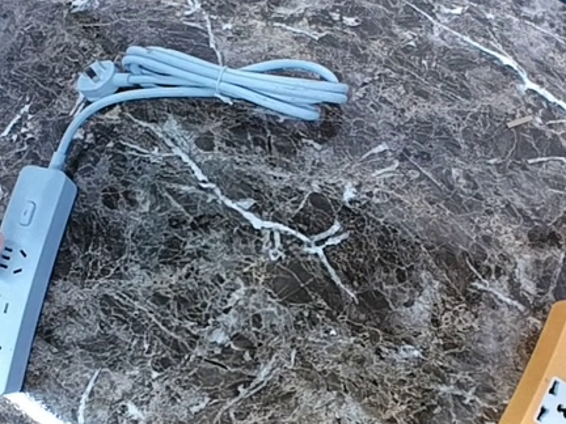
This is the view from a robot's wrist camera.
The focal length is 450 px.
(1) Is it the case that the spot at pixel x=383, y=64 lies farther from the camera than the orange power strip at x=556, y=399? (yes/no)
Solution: yes
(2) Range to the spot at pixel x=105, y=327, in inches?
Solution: 11.6 in
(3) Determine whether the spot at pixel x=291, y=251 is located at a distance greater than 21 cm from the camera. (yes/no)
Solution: yes
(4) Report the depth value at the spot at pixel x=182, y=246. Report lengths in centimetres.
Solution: 31.3 cm
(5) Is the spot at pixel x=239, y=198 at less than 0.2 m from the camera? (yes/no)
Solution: no
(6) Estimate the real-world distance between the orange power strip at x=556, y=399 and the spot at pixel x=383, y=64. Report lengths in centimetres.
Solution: 28.9 cm
